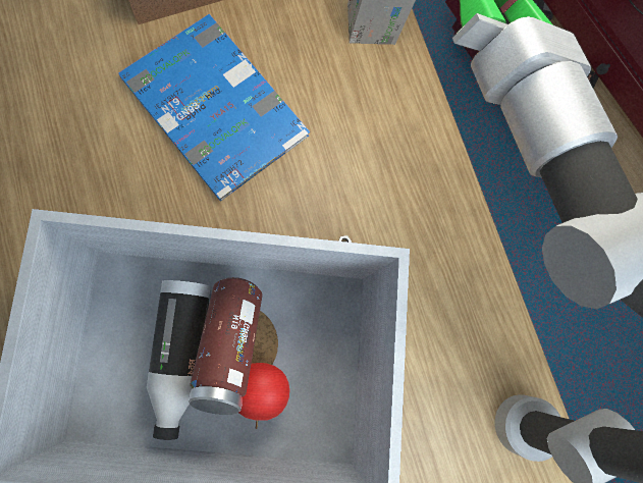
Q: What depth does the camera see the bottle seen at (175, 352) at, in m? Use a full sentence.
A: The camera is separated from the bottle seen at (175, 352) by 0.523 meters.
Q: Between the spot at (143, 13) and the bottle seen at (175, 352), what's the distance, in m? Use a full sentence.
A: A straight line from the spot at (143, 13) to the bottle seen at (175, 352) would be 0.489 meters long.
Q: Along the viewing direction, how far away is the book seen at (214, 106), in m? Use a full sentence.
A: The camera sees the book seen at (214, 106) at a depth of 0.649 meters.
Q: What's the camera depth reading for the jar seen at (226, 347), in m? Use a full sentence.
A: From the lens, the jar seen at (226, 347) is about 0.490 meters away.
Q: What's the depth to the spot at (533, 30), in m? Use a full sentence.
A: The spot at (533, 30) appears at a camera distance of 0.333 meters.
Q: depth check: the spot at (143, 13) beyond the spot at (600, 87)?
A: no
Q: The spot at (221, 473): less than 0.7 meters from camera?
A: yes
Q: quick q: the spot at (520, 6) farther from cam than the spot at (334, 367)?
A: no
